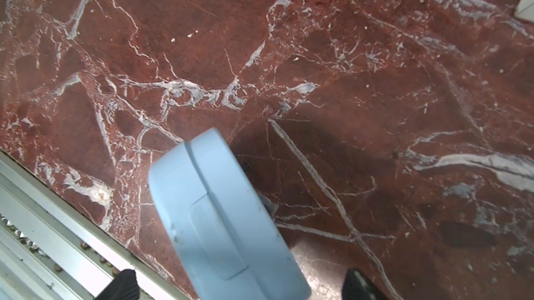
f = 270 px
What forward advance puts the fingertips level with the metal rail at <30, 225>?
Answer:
Roughly 4.7 inches.
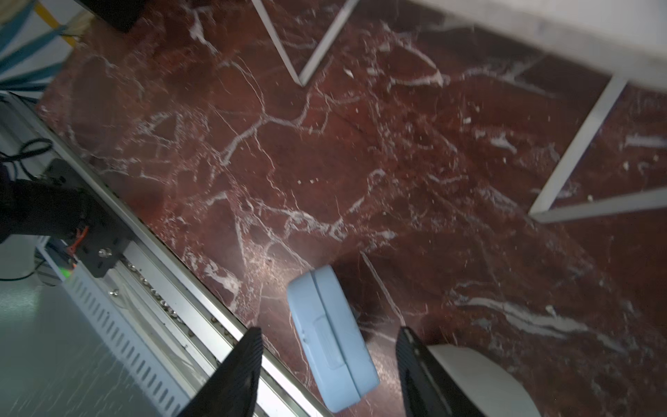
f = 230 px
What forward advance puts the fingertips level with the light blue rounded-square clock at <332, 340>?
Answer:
Roughly 1.5 inches.
